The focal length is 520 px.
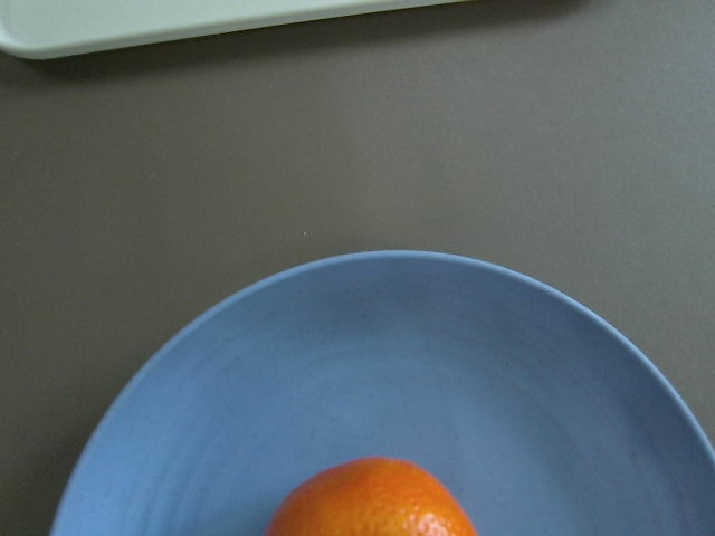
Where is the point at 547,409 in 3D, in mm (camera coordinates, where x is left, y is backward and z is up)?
(-71, -195, -54)

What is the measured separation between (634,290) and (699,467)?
2.77 inches

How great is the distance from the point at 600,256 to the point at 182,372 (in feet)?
0.562

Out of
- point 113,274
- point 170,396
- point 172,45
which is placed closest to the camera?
point 170,396

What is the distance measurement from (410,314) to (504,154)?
0.279ft

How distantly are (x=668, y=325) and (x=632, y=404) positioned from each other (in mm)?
47

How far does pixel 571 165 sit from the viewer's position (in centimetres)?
22.5

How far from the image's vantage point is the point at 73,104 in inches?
8.83

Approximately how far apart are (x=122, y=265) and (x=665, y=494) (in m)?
0.221

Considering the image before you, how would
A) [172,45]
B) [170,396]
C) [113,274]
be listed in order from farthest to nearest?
[172,45], [113,274], [170,396]

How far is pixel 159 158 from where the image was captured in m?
0.221

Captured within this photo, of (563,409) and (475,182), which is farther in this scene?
(475,182)

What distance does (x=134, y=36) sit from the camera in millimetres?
224

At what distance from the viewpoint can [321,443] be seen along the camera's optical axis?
0.636ft

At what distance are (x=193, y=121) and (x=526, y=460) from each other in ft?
0.636

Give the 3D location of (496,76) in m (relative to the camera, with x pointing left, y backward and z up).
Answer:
(-0.062, -0.232, 0.085)

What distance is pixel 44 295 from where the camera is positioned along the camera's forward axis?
0.682ft

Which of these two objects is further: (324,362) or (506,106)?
(506,106)

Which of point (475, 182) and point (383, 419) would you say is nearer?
point (383, 419)

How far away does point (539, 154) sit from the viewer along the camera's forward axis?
0.225m

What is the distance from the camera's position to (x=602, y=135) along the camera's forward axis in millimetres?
228

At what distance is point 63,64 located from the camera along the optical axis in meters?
0.228

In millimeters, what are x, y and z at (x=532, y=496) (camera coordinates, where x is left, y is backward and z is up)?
(-64, -192, -86)
